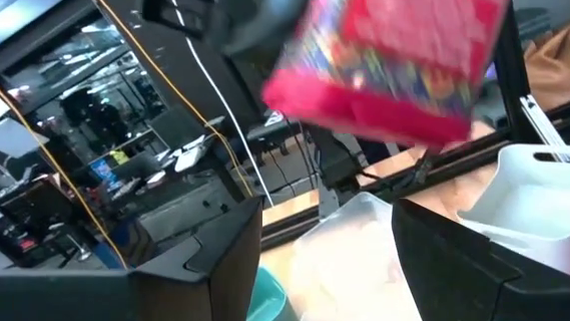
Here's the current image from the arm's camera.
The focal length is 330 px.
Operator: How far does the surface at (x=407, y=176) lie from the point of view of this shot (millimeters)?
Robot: 697mm
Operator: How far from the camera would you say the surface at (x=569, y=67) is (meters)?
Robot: 0.974m
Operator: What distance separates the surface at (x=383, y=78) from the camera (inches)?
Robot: 2.6in
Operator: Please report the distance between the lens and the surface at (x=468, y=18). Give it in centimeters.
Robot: 6.6cm
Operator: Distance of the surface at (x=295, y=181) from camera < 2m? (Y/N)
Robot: N
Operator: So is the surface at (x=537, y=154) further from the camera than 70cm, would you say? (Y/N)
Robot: N
